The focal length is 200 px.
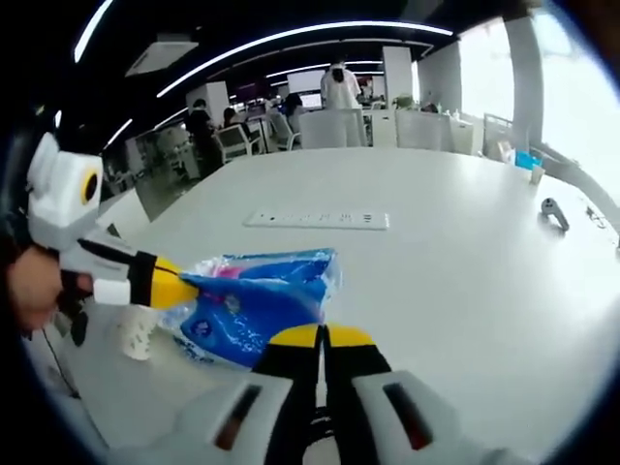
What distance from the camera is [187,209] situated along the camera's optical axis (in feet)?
1.837

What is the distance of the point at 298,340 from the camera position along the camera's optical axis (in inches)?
3.45

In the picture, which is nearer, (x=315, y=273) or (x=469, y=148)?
(x=315, y=273)

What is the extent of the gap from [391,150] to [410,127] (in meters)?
0.583

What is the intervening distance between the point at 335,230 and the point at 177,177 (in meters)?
4.716

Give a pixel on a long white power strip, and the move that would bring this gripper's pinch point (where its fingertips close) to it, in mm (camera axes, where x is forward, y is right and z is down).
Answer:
[316, 220], offset (277, -16, -85)

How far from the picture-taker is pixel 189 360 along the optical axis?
18.8 centimetres

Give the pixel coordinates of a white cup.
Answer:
(136,333)

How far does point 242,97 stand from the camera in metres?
2.676

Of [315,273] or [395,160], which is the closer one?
[315,273]

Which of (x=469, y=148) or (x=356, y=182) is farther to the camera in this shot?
(x=469, y=148)

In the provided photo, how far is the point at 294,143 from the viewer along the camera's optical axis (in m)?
2.404

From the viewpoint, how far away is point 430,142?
44.12 inches

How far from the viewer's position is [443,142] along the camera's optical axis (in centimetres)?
110.1

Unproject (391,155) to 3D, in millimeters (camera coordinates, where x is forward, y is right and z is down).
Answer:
(711, 283, -309)

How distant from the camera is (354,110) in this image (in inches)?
45.99

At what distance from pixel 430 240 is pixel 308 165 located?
520 mm

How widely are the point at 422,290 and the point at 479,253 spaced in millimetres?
146

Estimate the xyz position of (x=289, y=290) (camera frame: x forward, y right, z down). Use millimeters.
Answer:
(140, -21, 39)
